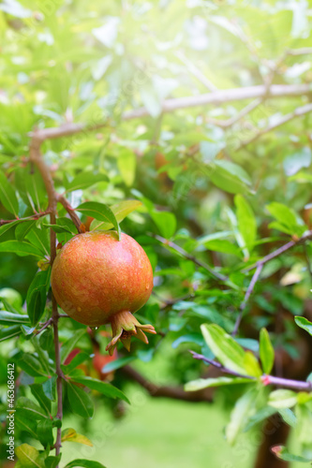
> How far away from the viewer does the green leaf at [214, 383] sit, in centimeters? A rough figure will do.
46 cm, roughly.
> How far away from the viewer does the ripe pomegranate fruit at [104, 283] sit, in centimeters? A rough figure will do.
51 cm, roughly.
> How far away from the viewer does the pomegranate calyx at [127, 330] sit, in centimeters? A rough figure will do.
52 cm, roughly.
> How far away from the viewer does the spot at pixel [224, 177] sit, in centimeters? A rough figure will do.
81 cm, roughly.
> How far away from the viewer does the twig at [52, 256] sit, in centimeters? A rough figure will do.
56 cm, roughly.
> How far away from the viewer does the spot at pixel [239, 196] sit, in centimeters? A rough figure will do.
79 cm, roughly.
